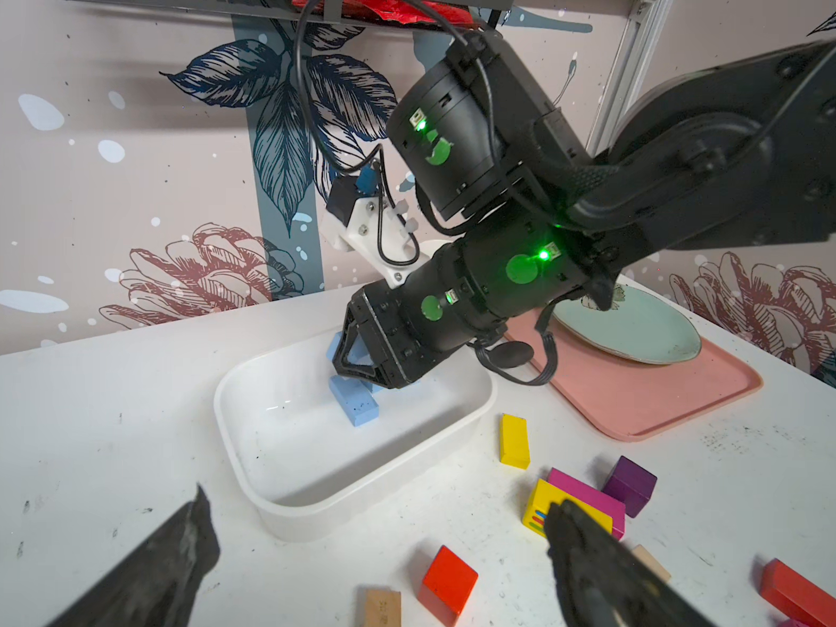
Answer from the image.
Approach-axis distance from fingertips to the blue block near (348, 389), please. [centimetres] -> Estimated 24.9 centimetres.
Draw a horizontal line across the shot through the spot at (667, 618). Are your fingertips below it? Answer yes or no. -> No.
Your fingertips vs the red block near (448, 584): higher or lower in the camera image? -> In the camera image, the fingertips appear higher than the red block near (448, 584).
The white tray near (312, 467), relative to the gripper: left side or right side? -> Should be left.
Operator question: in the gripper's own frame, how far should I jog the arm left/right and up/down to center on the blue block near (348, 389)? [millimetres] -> To line the gripper up with the blue block near (348, 389) in its own frame, it should move 30 millimetres to the left and 157 millimetres down.
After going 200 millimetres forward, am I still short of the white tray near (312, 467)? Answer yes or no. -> No.
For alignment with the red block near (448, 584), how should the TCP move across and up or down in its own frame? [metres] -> The alignment correction needed for the red block near (448, 584) in the gripper's frame is 0.048 metres to the right and 0.174 metres down.
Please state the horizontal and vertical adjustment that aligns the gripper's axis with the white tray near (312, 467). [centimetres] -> The gripper should go 5.9 centimetres to the left and 18.2 centimetres down.
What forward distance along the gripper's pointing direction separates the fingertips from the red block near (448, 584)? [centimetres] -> 7.6 centimetres along the approach axis.
